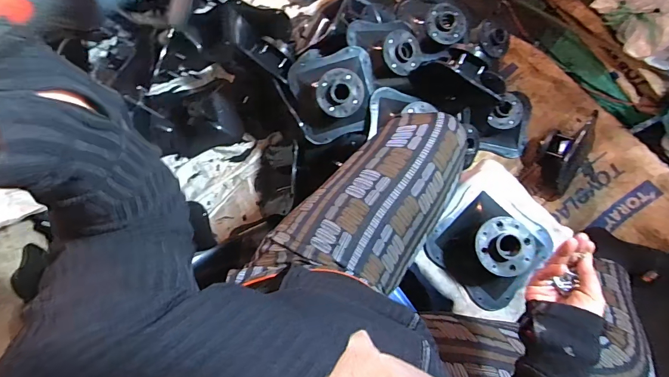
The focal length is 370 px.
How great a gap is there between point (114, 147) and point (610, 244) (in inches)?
45.99

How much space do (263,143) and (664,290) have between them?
43.59 inches

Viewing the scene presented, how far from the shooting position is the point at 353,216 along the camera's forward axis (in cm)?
56.3

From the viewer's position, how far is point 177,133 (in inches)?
38.92

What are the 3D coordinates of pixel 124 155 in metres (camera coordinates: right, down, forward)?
(-0.135, -0.021, 0.240)

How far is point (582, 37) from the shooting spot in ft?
3.390

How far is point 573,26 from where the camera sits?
1036 mm

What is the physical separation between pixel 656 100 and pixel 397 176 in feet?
3.087

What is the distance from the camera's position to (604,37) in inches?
39.92

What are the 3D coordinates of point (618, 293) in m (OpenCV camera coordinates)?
(0.565, 0.208, 0.743)

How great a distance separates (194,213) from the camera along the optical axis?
2.853 ft

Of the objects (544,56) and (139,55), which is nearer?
(139,55)

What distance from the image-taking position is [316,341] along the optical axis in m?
0.256

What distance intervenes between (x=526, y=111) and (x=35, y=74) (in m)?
1.106

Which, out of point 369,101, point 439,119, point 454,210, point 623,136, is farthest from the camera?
point 623,136

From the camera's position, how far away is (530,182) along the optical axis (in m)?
1.012

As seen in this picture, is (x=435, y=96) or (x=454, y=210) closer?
(x=454, y=210)

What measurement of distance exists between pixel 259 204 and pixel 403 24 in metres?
0.578

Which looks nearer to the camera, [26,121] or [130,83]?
[26,121]

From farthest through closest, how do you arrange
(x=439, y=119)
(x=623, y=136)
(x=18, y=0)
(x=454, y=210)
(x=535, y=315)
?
(x=623, y=136) > (x=454, y=210) > (x=439, y=119) > (x=535, y=315) > (x=18, y=0)

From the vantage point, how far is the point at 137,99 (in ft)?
2.909

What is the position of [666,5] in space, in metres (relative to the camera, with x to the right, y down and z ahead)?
(0.789, -0.435, 0.888)

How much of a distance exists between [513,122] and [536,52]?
0.244 metres
